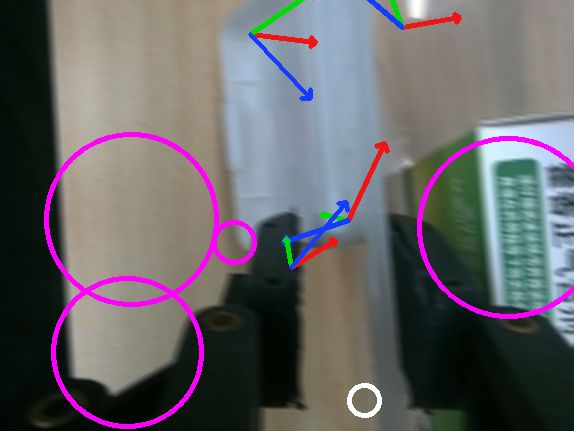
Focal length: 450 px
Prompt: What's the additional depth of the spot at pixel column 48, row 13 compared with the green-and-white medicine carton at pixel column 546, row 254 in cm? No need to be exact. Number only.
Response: 10

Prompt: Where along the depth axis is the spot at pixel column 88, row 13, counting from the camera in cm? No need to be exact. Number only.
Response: 19

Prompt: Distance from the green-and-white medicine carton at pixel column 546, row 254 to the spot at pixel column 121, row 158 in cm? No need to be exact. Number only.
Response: 16

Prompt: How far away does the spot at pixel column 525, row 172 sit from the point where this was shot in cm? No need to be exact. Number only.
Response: 9

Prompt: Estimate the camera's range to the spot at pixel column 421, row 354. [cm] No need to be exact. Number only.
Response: 8

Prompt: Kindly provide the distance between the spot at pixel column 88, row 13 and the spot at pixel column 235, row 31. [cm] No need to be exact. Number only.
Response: 9

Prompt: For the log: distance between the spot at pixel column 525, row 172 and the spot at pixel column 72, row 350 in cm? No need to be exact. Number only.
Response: 18

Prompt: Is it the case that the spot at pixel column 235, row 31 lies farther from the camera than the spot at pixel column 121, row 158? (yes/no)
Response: no

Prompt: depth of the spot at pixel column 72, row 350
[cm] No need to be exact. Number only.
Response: 19

